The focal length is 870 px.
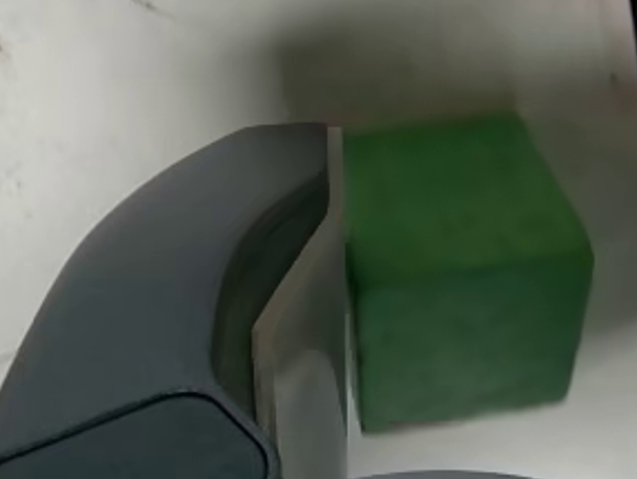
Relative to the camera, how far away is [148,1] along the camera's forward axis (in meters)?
0.140

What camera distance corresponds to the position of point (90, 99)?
0.150m

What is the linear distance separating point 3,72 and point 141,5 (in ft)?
0.085

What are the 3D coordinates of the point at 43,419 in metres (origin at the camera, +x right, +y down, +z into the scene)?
(-0.024, 0.016, 0.074)

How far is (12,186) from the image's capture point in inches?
6.25

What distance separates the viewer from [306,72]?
0.154 metres

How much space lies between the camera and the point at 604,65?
6.42 inches

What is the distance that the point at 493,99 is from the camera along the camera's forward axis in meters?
0.164

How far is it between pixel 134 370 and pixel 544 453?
0.193 meters

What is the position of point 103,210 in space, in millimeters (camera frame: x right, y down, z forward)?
(-41, -5, 166)

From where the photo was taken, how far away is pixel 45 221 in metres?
0.165

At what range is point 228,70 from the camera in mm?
151

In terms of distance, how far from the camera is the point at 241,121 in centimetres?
15.8

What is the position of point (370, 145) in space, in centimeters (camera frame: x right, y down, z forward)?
(1.0, -1.7, 15.9)
